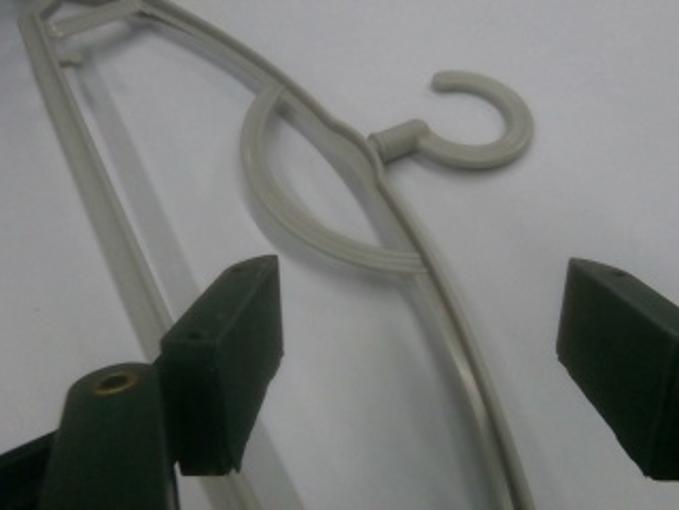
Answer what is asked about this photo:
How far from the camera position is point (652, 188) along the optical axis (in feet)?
0.624

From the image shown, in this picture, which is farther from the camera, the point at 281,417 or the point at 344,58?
the point at 344,58

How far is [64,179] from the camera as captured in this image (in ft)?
0.689

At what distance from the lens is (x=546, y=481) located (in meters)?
0.136

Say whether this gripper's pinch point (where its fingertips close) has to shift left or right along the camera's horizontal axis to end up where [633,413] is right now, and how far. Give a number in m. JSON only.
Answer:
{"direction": "right", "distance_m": 0.030}

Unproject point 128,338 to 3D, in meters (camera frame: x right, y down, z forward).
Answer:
(-0.074, 0.030, 0.170)

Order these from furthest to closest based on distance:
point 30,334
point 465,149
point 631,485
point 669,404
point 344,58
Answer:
point 344,58 → point 465,149 → point 30,334 → point 631,485 → point 669,404

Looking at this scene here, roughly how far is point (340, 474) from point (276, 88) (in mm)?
170

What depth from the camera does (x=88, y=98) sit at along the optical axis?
236mm

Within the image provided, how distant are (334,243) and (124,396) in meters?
0.117

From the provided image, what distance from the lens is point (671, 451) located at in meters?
0.067

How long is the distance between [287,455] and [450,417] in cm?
5.3

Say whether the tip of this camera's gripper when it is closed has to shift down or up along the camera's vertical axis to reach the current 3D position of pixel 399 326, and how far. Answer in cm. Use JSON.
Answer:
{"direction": "down", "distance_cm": 1.9}

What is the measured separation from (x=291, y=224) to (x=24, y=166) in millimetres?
127

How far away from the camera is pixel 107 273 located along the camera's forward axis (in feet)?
0.606

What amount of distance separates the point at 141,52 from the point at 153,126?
0.191ft

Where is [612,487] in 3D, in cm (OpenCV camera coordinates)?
(8.3, 7.1, 13.3)

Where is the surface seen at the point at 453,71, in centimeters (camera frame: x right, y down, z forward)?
(5.8, -9.3, 22.9)

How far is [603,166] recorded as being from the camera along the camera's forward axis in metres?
0.198

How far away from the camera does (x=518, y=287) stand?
0.557ft

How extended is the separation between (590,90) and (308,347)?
0.624 ft

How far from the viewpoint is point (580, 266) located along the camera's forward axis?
0.088 m

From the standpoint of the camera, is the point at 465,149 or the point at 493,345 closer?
the point at 493,345

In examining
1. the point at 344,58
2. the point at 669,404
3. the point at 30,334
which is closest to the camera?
the point at 669,404

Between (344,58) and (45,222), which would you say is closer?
(45,222)

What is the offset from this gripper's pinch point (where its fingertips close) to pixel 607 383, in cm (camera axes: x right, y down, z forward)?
(3.0, 1.7, -3.2)

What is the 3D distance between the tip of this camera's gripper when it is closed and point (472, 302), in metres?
0.066
